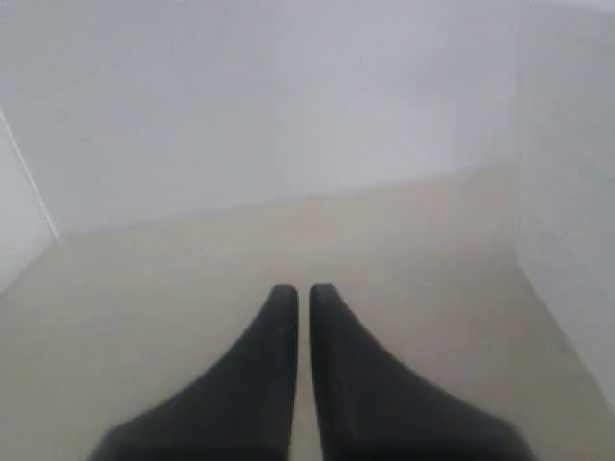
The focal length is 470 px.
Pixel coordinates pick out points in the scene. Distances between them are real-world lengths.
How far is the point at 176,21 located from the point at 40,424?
0.434 m

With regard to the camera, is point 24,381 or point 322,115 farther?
point 322,115

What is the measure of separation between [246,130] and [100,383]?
13.83 inches

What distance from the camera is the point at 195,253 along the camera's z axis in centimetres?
58.0

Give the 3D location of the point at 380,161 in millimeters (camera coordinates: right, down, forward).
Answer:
(103, -65, 653)

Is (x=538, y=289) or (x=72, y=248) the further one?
(x=72, y=248)

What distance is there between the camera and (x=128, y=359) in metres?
0.429

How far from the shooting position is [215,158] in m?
0.648

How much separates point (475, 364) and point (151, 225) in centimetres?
48.4

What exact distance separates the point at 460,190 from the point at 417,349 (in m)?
0.279

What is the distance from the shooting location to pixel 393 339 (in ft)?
1.275

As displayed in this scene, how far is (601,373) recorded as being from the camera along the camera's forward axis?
32.1 cm

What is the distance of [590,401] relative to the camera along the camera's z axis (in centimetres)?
30.8

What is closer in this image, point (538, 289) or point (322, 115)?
point (538, 289)

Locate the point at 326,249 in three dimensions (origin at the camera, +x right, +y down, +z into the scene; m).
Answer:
(0.023, 0.045, 0.533)

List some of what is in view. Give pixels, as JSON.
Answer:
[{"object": "white panel", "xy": [567, 212]}]

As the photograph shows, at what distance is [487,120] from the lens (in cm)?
62.2

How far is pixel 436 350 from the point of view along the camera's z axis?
1.217 feet
